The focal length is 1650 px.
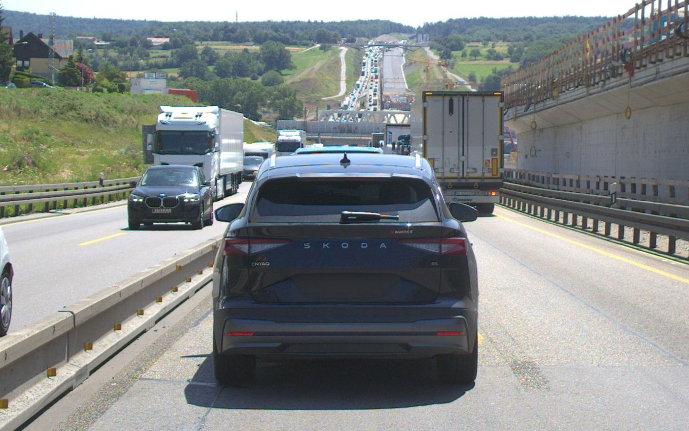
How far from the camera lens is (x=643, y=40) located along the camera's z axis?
50.7 metres

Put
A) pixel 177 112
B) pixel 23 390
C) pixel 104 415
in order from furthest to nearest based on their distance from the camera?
1. pixel 177 112
2. pixel 104 415
3. pixel 23 390

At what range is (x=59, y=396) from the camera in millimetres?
10229

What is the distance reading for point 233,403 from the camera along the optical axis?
34.9 ft

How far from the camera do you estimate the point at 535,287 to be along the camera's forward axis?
20627 mm

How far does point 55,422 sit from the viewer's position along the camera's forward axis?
32.6ft

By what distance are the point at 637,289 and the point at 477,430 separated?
37.0 ft

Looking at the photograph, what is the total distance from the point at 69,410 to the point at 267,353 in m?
1.28

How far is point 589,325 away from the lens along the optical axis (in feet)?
52.2

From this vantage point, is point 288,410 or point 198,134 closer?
point 288,410

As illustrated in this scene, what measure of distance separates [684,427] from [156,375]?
4.09 meters

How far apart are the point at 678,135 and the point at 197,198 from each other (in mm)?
17180

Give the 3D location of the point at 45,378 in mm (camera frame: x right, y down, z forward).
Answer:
(-1851, 1005, 10264)

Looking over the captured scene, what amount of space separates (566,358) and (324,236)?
11.7ft

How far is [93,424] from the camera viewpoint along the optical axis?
32.2ft

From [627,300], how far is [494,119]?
33818 mm

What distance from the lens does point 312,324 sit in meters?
10.3

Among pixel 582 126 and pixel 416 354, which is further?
pixel 582 126

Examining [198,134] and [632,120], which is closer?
[632,120]

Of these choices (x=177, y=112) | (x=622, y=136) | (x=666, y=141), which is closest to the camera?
(x=666, y=141)

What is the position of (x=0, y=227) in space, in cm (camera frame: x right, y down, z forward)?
(-286, 10, 1372)

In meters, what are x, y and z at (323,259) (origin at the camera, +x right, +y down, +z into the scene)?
(-0.13, 0.28, 10.38)

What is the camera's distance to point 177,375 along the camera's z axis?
11.9 meters
